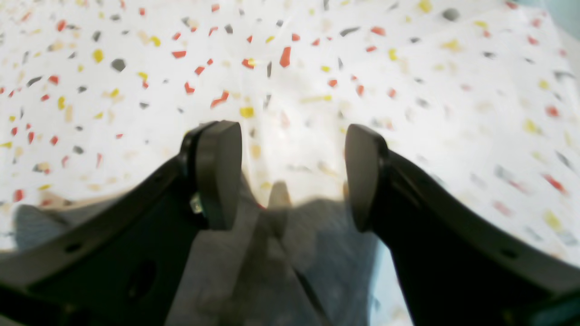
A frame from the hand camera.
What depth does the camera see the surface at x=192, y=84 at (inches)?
8.9 in
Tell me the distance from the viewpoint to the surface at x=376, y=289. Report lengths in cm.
19.2 cm
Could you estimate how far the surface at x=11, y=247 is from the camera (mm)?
217 mm
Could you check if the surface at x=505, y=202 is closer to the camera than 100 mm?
No
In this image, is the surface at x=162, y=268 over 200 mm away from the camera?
No
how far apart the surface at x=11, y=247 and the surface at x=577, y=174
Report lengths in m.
0.483 m
